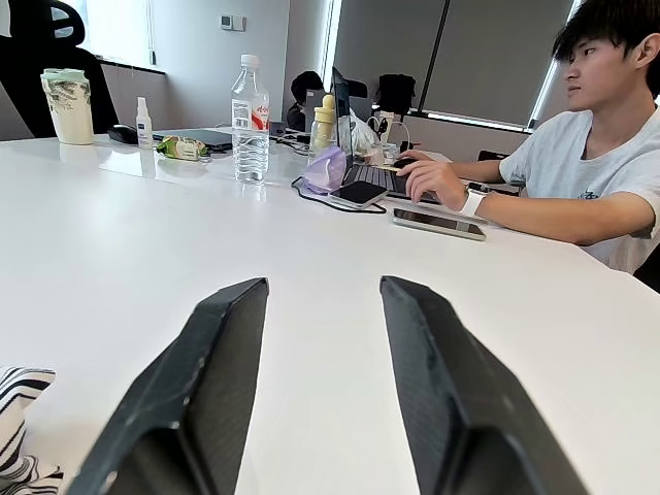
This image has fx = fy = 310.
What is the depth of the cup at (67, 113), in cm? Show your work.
Real size ≈ 15.6 cm
Opposite edges: (64, 69), (69, 143)
Apparent size = √((69 - 64)² + (143 - 69)²) = 74 px
Distance from the camera = focal length × real size / apparent size = 310 × 15.6 / 74 = 65.4 cm
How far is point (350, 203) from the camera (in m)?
0.620
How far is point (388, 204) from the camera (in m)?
0.671
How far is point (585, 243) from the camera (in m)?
0.614
